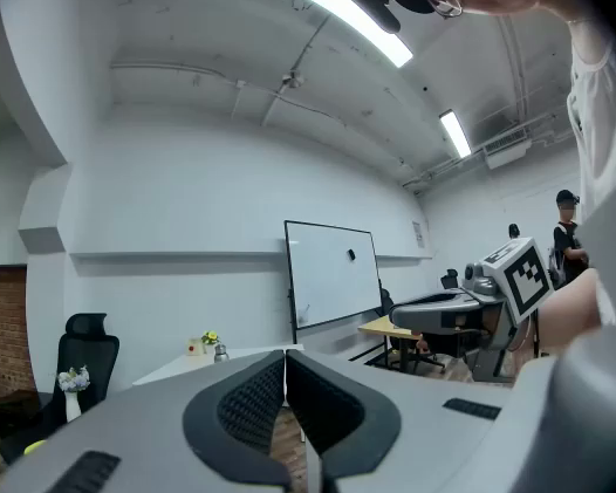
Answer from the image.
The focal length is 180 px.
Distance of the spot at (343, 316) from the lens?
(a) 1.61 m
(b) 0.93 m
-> a
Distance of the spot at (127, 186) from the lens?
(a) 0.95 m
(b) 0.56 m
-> a
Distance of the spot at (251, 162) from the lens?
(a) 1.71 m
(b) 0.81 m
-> a
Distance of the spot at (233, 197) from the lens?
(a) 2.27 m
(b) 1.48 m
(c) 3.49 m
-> b
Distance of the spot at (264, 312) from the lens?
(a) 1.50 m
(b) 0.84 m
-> a
